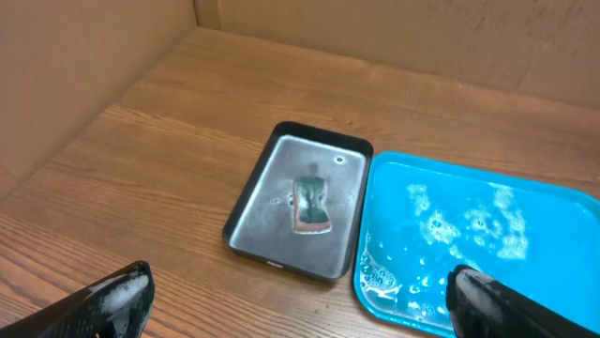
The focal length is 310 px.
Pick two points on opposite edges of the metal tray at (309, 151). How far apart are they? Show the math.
True size ~ 19.3 cm
Opposite edges: (248, 182), (360, 214)
Apparent size = sqrt((360 - 248)**2 + (214 - 182)**2) = 116 px
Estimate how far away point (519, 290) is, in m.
0.435
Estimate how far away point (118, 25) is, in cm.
63.0
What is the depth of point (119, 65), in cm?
65.8
